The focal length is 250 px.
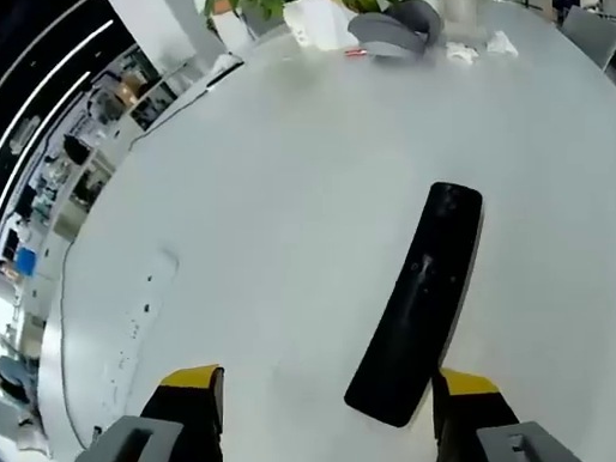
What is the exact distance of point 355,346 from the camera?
0.134m

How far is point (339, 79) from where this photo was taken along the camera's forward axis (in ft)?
1.006

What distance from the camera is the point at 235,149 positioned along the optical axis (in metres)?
0.299

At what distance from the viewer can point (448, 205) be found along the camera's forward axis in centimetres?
14.3

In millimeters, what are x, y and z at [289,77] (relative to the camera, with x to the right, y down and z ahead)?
(-37, -263, 375)

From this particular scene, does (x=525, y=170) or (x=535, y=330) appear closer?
(x=535, y=330)

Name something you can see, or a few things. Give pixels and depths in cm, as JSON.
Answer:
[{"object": "black remote", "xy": [417, 303], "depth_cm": 12.3}, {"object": "white table", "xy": [295, 212], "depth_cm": 20.4}, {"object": "white remote", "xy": [139, 326], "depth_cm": 21.4}]

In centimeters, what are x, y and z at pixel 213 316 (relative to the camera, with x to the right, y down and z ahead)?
(-7.6, 6.6, 18.3)

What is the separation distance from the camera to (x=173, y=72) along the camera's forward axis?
2110 millimetres

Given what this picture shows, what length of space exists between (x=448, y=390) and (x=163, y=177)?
0.432m

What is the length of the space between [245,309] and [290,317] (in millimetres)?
38

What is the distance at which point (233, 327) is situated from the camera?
0.562 ft

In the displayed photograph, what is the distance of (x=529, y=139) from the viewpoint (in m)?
0.153

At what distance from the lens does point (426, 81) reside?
242 millimetres

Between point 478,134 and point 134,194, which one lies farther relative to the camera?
point 134,194

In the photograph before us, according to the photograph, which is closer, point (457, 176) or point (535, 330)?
point (535, 330)

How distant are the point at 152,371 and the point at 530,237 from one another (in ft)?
1.076

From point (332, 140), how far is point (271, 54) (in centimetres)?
47.7
